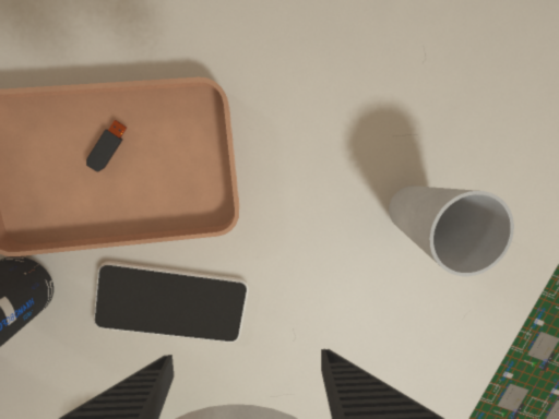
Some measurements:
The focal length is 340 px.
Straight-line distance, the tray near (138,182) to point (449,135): 32.8 cm.
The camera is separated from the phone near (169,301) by 36.5 cm.
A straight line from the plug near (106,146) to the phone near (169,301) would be 16.9 cm long.
